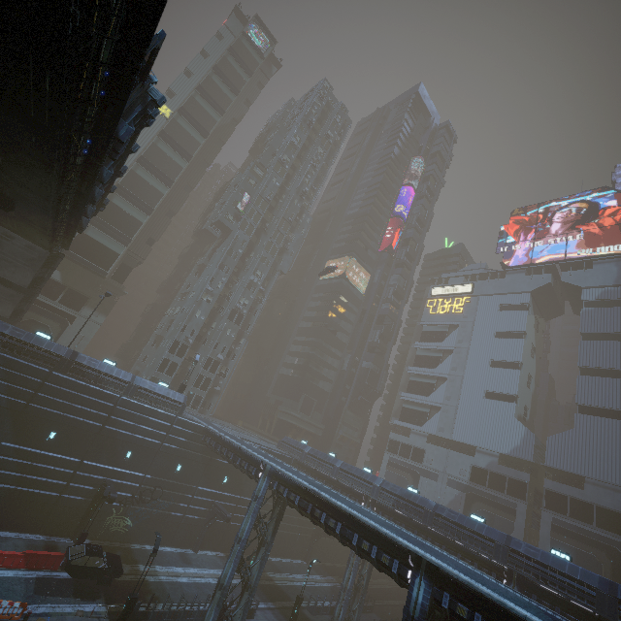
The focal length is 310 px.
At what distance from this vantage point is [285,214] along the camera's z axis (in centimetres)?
6159

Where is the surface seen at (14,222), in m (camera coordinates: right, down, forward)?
(-19.71, -5.84, 20.64)

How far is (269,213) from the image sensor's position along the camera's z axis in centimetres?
6094

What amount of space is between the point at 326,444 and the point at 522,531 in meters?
33.5

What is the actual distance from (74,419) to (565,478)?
62.2m

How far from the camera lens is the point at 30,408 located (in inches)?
1008

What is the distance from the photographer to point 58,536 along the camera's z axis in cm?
2664

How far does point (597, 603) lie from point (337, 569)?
35.3 meters

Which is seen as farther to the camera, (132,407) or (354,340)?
(354,340)

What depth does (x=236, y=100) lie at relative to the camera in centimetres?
6147

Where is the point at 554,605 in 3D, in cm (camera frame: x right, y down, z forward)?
(1720, 2083, 2189)

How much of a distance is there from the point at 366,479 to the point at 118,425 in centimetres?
2627

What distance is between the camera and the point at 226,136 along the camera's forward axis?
5978 centimetres

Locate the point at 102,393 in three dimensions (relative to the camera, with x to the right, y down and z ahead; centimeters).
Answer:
(-1937, 772, 2889)

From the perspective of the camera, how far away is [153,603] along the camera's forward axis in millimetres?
21953

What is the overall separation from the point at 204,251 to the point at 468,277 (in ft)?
190

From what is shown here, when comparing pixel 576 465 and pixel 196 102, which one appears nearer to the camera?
pixel 576 465

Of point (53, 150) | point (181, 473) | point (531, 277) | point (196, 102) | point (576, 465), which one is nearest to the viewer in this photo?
point (53, 150)

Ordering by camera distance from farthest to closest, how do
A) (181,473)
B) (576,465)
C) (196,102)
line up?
(196,102)
(576,465)
(181,473)

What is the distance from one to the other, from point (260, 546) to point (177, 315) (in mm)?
36650

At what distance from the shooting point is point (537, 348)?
199 ft

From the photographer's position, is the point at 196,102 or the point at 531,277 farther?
the point at 531,277

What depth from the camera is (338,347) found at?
71.4m
